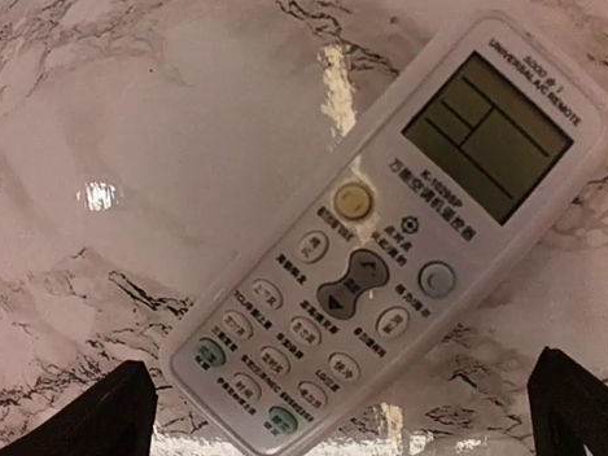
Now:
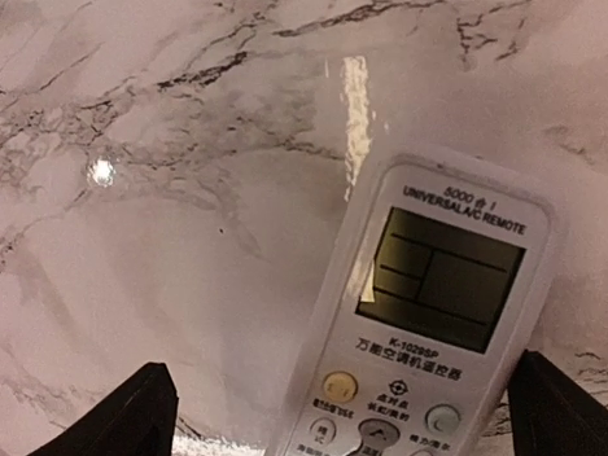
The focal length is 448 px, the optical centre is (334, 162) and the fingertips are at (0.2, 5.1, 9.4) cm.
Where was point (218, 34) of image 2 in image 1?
out of view
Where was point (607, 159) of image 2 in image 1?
out of view
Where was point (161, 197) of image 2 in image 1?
[103, 57]
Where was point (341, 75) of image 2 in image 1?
out of view
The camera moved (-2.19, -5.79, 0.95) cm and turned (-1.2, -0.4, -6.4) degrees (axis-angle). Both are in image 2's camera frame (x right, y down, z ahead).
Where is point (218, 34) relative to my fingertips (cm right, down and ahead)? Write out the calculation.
Same point in image 1: out of view, so can't triangulate
Depth ≈ 12.6 cm
Right of the camera ≈ -3.4 cm
Down from the camera ≈ -3.8 cm
Offset = (right, down, depth) - fingertips = (-3.4, -3.8, 12.6) - (0.2, 5.1, 9.4) = (-3.6, -8.9, 3.2) cm
Between the fingers? no
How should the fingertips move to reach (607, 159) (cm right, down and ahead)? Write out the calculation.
Same point in image 1: out of view, so can't triangulate
Depth ≈ 10.4 cm
Right of the camera ≈ 7.3 cm
Down from the camera ≈ -0.1 cm
Offset = (right, down, depth) - fingertips = (7.3, -0.1, 10.4) - (0.2, 5.1, 9.4) = (7.1, -5.2, 1.0) cm
Between the fingers? no
